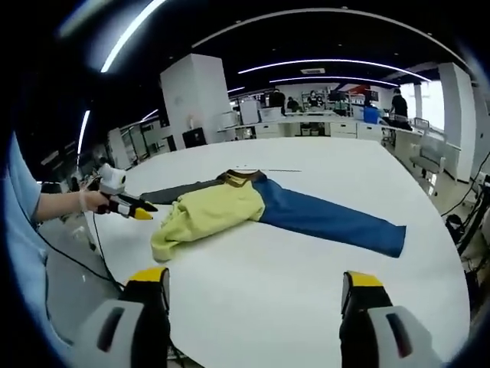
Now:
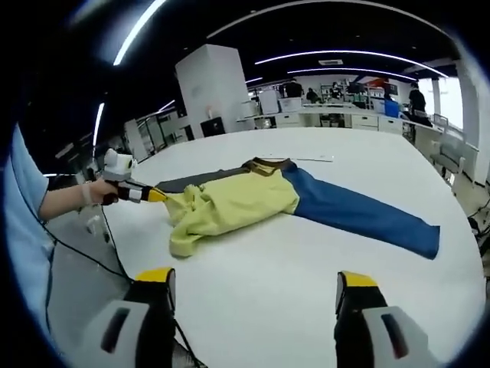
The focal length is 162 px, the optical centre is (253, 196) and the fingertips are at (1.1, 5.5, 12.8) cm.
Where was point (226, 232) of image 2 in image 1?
[199, 239]
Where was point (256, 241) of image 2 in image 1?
[226, 247]
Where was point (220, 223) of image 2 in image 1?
[193, 230]
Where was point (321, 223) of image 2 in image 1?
[284, 228]
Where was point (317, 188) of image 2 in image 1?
[283, 197]
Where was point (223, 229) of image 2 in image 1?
[197, 236]
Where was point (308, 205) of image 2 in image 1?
[273, 212]
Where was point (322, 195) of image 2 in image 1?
[287, 203]
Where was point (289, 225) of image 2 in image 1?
[255, 231]
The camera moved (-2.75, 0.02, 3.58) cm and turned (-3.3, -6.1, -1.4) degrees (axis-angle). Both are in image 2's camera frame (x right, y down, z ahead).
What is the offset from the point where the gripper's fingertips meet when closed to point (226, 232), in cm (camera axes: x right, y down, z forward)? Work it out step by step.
Match in image 1: (199, 239)
Lens distortion: small
Corrected for the turn = (199, 239) rotated by (3.3, 6.1, 1.4) degrees = (217, 227)
Disparity in x = 217 - 226 = -9 px, too small to triangulate
Depth ~ 30.0 cm
Right of the camera ~ -5.1 cm
Down from the camera ~ 6.8 cm
Offset = (right, down, depth) - fingertips = (-5.1, 6.8, 30.0) - (1.1, 5.5, 12.8) = (-6.2, 1.3, 17.2) cm
Between the fingers? no
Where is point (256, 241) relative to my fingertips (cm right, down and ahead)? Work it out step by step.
Match in image 1: (226, 247)
Lens distortion: too large to triangulate
Depth ~ 26.6 cm
Right of the camera ~ 0.6 cm
Down from the camera ~ 7.6 cm
Offset = (right, down, depth) - fingertips = (0.6, 7.6, 26.6) - (1.1, 5.5, 12.8) = (-0.5, 2.1, 13.8) cm
Between the fingers? no
